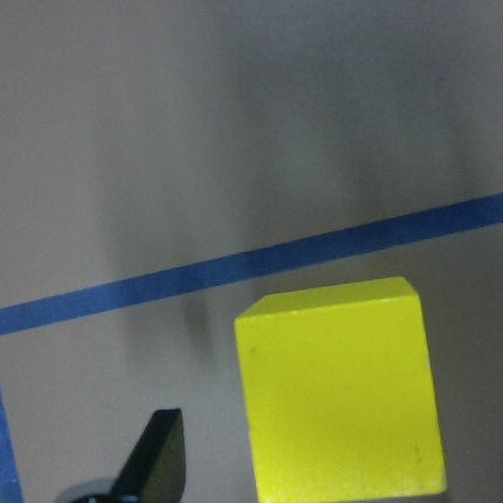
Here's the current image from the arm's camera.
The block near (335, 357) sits 3 centimeters from the gripper's fingertips.
